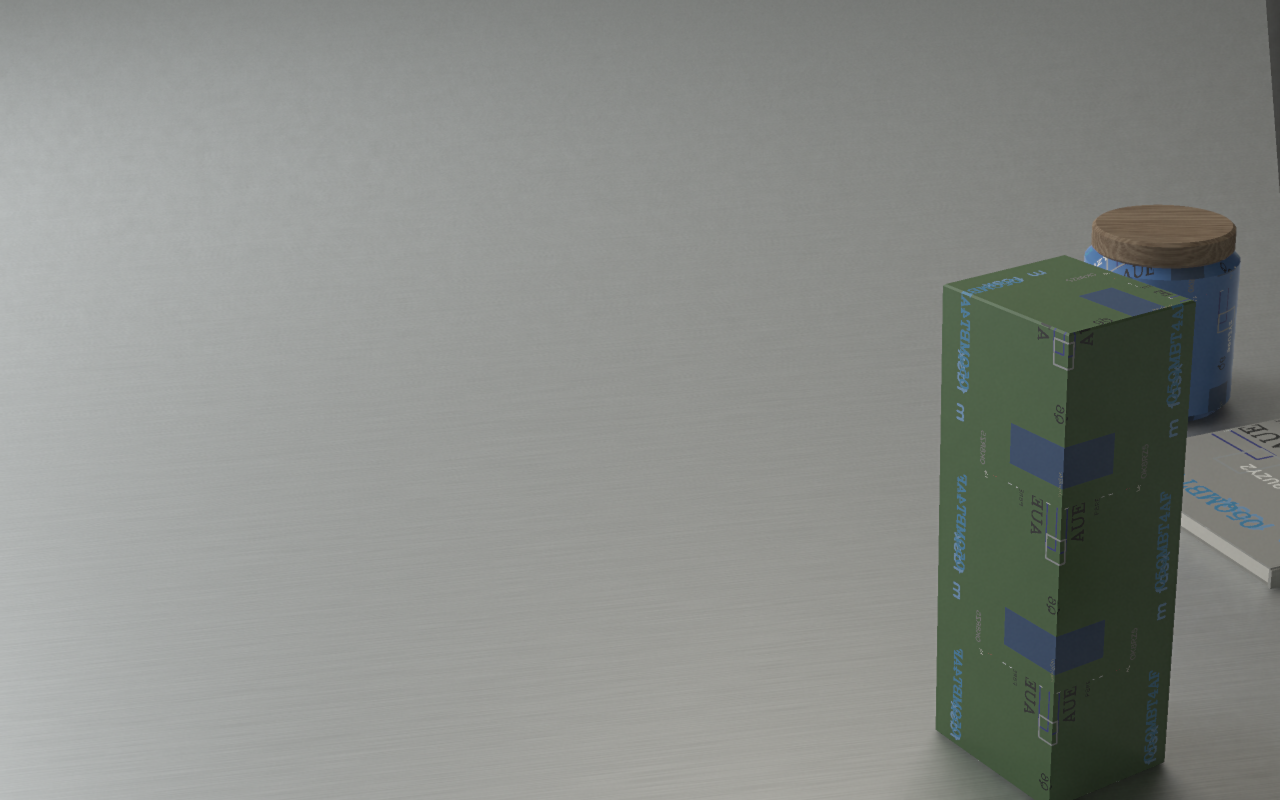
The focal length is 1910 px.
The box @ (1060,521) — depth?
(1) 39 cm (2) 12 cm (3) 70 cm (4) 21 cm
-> 3
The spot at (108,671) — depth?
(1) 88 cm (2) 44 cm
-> 1
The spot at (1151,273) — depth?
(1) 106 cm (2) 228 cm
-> 1
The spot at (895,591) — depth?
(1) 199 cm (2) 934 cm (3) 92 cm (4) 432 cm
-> 3
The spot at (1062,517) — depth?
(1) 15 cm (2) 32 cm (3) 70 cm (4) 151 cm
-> 3
